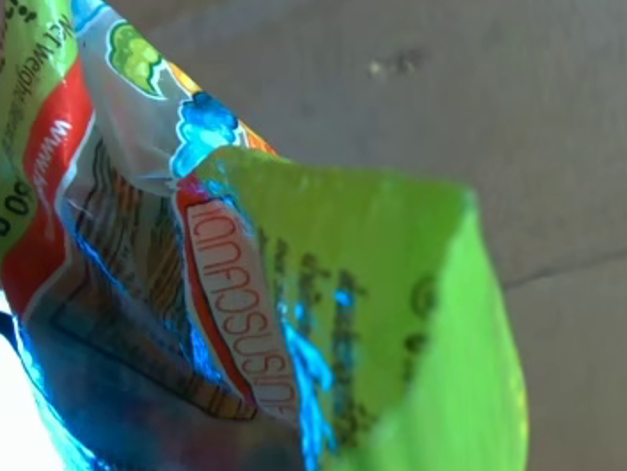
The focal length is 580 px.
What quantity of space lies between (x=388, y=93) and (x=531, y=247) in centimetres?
8.0

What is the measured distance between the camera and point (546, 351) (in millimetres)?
225

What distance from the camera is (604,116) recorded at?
0.192 metres

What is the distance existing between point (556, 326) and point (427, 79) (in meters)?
0.110

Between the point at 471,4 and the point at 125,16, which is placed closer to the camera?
the point at 471,4

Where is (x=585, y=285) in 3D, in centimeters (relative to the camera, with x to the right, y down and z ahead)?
(10.6, 1.9, 21.2)

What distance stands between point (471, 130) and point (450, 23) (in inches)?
1.48

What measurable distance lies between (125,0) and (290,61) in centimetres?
6.5

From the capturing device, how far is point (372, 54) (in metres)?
0.206

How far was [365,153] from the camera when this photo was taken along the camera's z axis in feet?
0.717

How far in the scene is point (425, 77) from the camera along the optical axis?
0.204m

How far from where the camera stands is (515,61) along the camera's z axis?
0.636 feet

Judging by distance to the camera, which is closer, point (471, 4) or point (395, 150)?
point (471, 4)

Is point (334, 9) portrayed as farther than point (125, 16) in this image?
No

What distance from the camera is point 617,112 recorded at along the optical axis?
0.190m

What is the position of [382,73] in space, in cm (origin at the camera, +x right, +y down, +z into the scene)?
(2.6, -5.8, 20.8)

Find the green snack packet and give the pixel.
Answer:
(244,292)

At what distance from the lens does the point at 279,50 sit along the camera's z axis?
21.5cm
